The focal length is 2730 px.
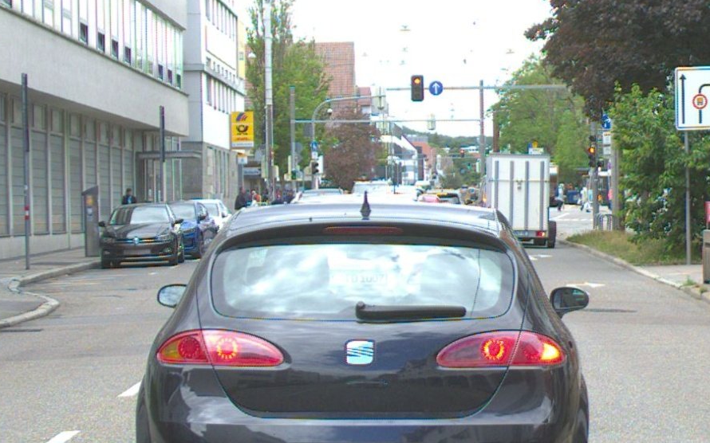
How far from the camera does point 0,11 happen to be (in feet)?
183

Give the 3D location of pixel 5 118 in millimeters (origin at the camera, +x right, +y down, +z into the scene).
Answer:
(-7929, -2338, 62544)

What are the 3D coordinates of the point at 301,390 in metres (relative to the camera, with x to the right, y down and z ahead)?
(-0.19, 0.60, 9.76)

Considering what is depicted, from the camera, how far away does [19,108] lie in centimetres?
6391

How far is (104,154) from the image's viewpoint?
80037mm

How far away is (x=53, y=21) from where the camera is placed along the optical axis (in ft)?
207

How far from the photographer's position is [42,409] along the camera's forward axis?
66.8ft

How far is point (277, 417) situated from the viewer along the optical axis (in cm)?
963

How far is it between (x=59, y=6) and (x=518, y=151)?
44.7 feet

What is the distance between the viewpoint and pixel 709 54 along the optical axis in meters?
58.3

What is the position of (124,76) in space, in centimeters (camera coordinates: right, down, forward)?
(-640, -402, 7622)

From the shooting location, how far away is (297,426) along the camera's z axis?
9715mm

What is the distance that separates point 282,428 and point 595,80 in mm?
67983

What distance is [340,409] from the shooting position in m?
9.70

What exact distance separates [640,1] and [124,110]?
24.0 meters
